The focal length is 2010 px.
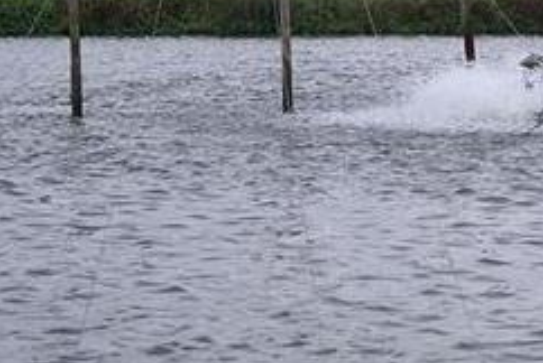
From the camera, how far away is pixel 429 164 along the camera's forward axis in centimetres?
2008

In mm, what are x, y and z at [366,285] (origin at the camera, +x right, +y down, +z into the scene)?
(626, 685, 13211)

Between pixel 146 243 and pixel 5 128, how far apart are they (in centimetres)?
890

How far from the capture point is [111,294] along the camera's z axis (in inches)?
513

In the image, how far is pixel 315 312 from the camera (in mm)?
12292

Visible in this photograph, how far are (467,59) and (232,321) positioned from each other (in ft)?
46.6

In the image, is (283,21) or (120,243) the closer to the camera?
(120,243)

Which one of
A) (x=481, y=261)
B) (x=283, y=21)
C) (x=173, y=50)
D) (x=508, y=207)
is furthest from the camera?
(x=173, y=50)

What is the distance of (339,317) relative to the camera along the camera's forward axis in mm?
12117

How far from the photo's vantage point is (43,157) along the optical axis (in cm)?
2096

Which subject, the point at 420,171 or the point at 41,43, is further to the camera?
the point at 41,43

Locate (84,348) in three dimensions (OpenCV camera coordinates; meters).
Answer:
(-1.04, 0.93, 11.31)

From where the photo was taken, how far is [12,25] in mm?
41745

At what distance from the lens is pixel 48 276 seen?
1373 centimetres

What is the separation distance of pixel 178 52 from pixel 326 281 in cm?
2367

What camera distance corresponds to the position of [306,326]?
11.9 metres

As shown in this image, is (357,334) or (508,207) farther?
(508,207)

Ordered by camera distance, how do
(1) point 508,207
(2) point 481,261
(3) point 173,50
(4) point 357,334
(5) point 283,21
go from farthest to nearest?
(3) point 173,50
(5) point 283,21
(1) point 508,207
(2) point 481,261
(4) point 357,334

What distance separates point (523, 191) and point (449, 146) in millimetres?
3893

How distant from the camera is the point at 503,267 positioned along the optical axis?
13.7m

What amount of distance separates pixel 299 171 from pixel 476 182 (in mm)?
1925

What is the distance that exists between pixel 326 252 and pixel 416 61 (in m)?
19.4

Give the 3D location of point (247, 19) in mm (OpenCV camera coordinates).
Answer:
(-486, -3353, 41517)
